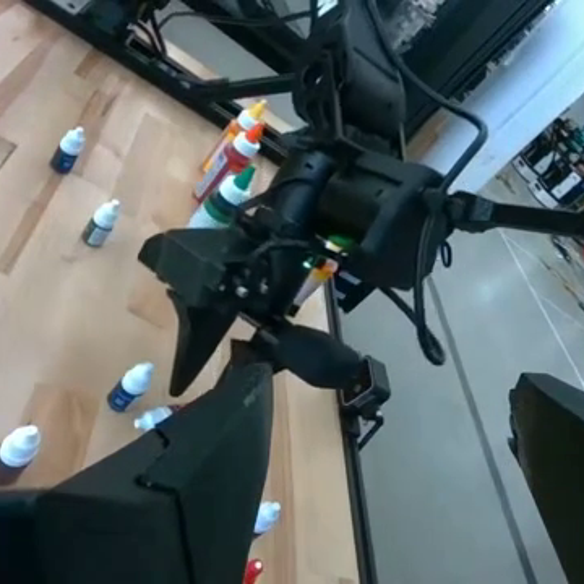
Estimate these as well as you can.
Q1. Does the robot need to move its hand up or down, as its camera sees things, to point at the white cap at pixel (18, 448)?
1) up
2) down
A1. 2)

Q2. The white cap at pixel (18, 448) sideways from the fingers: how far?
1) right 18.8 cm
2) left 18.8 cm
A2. 2)

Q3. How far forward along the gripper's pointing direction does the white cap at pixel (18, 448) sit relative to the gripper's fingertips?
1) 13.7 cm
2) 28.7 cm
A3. 1)

